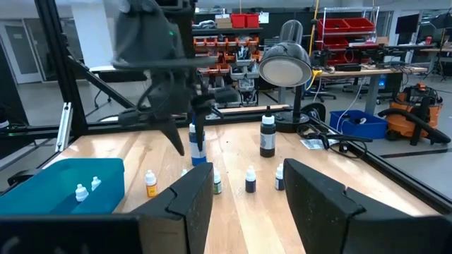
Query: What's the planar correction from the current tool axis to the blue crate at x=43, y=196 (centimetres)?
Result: 31.7 centimeters left, 18.2 centimeters down.
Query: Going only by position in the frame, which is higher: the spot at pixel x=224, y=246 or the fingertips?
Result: The fingertips.
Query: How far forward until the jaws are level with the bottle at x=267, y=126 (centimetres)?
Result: Roughly 38.7 centimeters.
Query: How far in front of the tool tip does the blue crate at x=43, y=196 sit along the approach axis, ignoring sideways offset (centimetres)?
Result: Roughly 21.5 centimeters.
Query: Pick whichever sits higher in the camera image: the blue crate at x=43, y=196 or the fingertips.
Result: The fingertips.
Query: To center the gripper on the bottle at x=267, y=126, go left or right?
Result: Right.
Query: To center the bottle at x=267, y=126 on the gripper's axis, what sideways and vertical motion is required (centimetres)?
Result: 7.9 centimeters right, 12.1 centimeters down.
